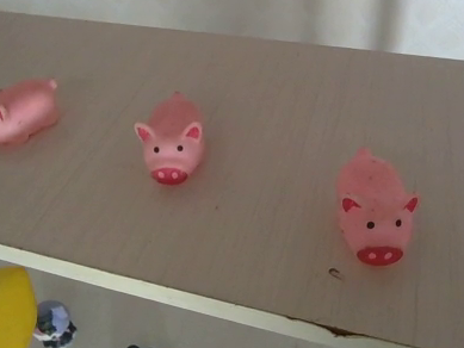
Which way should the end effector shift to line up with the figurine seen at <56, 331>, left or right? Left for the figurine seen at <56, 331>.
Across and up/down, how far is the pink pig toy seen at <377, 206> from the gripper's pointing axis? Go 4.8 cm to the right and 4.0 cm down.
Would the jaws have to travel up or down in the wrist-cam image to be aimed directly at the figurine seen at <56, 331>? The gripper should go down.
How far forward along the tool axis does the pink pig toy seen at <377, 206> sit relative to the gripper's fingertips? About 8.5 cm, forward only.
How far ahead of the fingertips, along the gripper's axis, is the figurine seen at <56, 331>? About 23.6 cm.
